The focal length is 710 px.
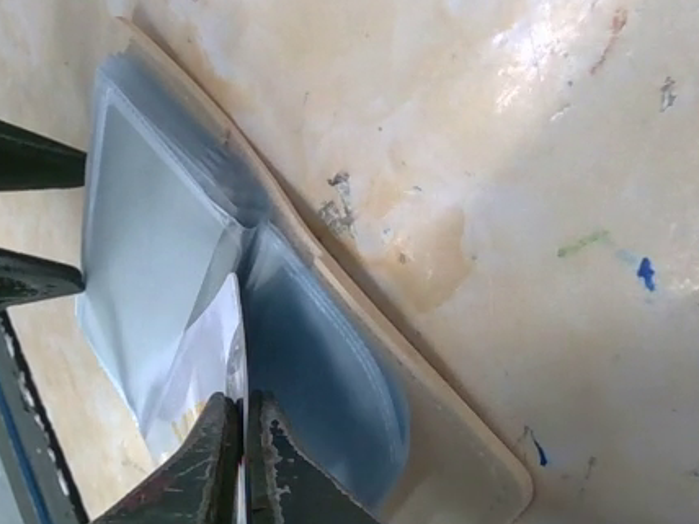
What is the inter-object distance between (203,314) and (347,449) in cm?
4.9

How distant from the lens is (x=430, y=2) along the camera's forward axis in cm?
11.5

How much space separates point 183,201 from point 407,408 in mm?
71

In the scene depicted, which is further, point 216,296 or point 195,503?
point 216,296

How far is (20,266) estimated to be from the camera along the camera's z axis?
196 mm

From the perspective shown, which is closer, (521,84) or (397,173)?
(521,84)

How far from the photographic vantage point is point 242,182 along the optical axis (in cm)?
15.6

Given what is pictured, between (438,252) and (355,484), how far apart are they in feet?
0.161

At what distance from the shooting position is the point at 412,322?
0.425 feet

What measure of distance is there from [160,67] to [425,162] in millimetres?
92

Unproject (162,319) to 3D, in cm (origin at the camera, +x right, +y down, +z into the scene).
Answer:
(-4.9, 1.5, 17.9)

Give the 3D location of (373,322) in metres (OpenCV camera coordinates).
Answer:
(0.004, 0.011, 0.133)

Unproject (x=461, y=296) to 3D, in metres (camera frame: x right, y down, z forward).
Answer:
(0.018, 0.006, 0.120)

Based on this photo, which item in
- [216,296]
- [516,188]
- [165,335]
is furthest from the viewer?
[165,335]

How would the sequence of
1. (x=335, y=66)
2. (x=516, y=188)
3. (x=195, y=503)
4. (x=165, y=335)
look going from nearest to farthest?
(x=195, y=503), (x=516, y=188), (x=335, y=66), (x=165, y=335)

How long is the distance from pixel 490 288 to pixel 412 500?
1.81 inches

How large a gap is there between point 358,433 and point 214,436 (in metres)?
0.034

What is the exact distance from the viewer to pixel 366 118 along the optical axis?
0.130m

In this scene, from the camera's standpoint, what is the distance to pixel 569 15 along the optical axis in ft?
0.320

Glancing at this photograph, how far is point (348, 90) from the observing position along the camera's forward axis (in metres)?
0.132

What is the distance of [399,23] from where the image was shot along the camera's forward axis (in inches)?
4.72

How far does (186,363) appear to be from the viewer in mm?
172

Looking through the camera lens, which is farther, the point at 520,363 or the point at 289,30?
the point at 289,30
